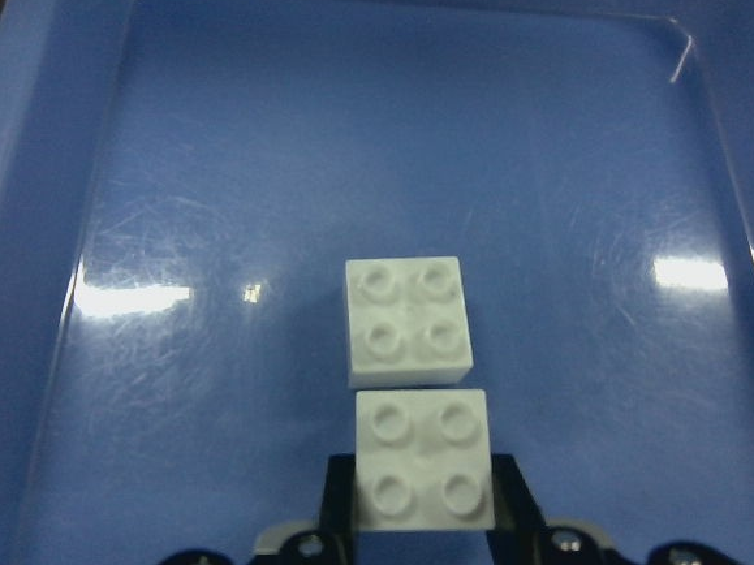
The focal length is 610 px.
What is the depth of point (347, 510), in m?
0.128
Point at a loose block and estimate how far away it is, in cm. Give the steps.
Location: (408, 319)
Edge pixels: (348, 324), (467, 319)
Span in the image = √((467 - 348)² + (324 - 319)²) = 119 px
Real span ≈ 3.2 cm
Distance from the camera = focal length · real span / span in the image = 610 · 3.2 / 119 = 16.4 cm
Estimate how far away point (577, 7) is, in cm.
23.9
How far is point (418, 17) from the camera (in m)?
0.233
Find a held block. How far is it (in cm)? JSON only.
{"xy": [423, 464], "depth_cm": 14.2}
